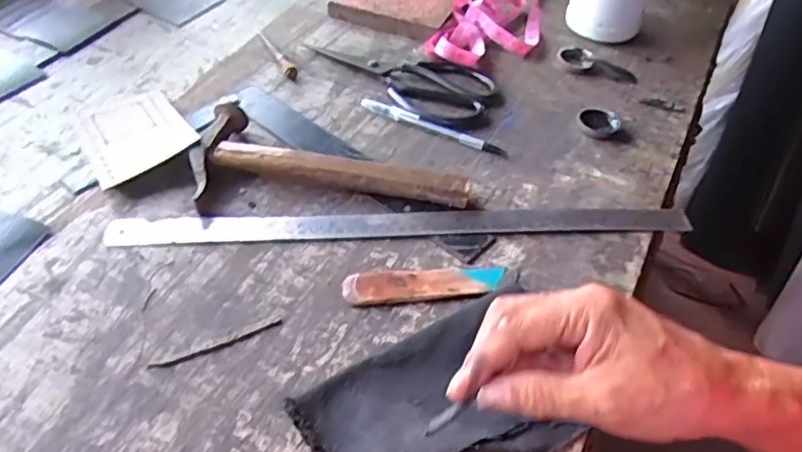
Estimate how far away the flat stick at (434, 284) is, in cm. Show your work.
Endpoints: (341, 290), (502, 279)
Physical span ≈ 12.1 cm
Span in pixels = √((502 - 341)² + (290 - 279)²) = 161 px
Focal length ≈ 630 px
Distance from the camera = focal length · physical span / span in pixels = 630 · 12.1 / 161 = 47.3 cm
